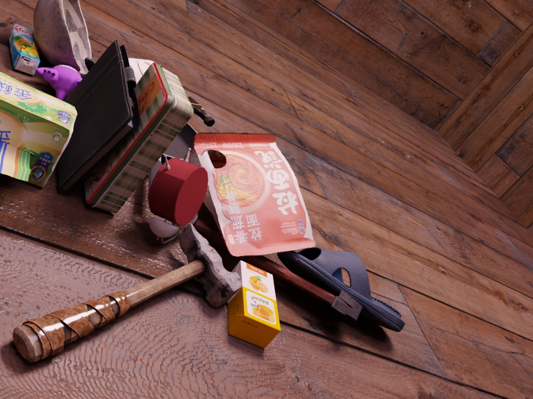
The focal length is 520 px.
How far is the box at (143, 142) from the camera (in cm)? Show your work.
Endpoints: (176, 75), (104, 210)
Physical size ~ 22.0 cm
Apparent size = sqrt((176 - 104)**2 + (210 - 75)**2) = 153 px
Depth = focal length * physical size / apparent size = 520 * 22.0 / 153 = 74.8 cm
